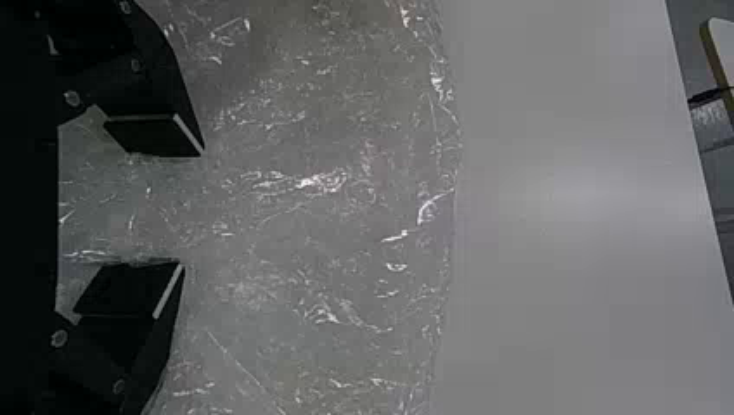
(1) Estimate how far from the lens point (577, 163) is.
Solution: 25.5 centimetres
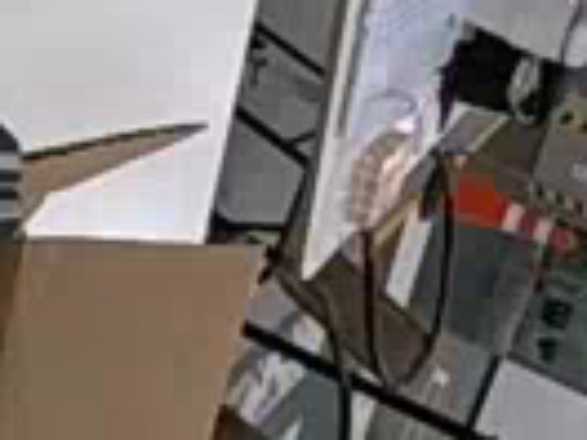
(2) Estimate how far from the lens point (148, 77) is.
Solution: 50.5 centimetres
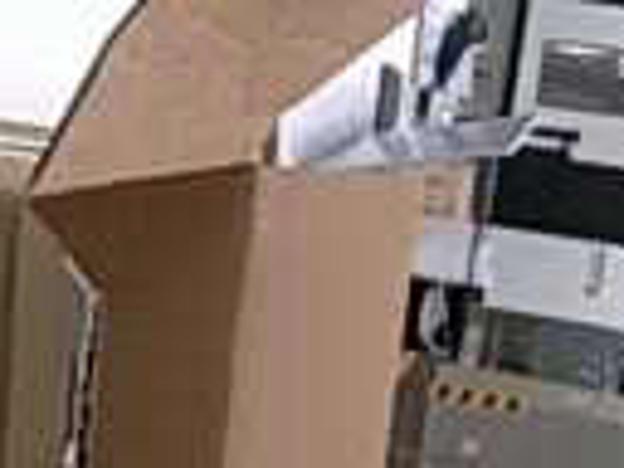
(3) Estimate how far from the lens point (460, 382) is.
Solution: 866.8 centimetres
